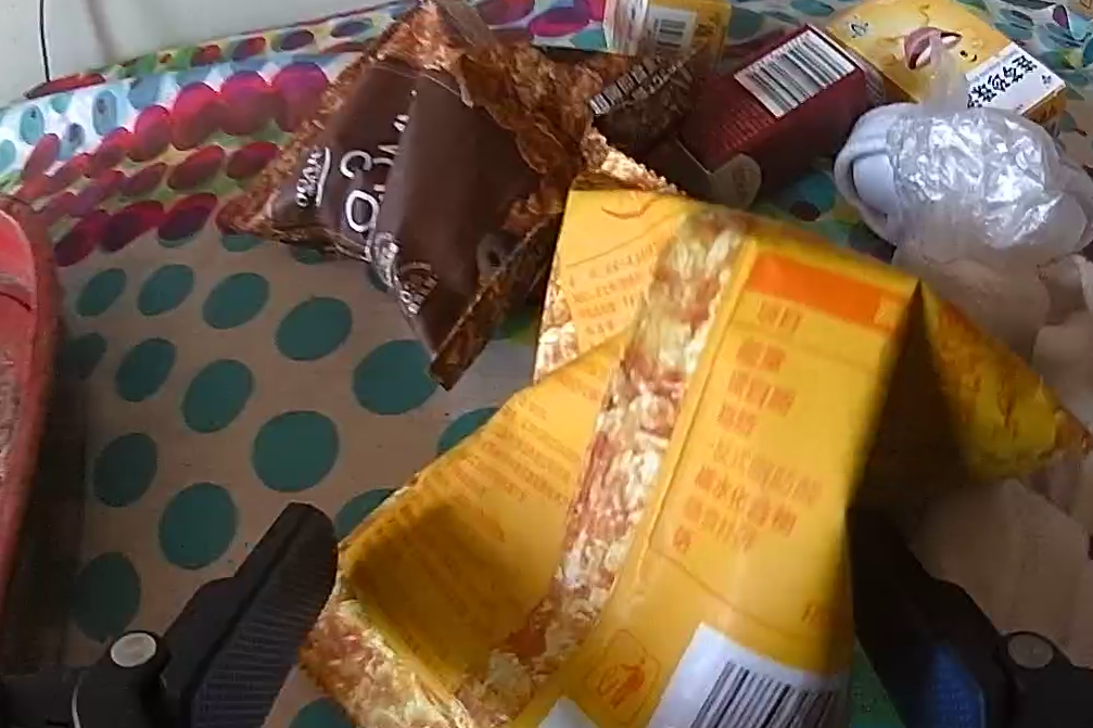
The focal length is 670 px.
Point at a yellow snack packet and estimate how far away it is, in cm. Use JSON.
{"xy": [535, 562], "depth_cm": 9.1}
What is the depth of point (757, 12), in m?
0.307
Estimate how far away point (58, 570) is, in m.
0.127
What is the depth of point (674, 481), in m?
0.082
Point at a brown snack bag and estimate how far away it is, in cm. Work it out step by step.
Position in the image: (432, 165)
Edges: (368, 261), (524, 46)
Span in pixels = sqrt((524 - 368)^2 + (261 - 46)^2) = 266 px
Physical span ≈ 6.5 cm
Distance from the camera = focal length * physical span / span in pixels = 670 * 6.5 / 266 = 16.4 cm
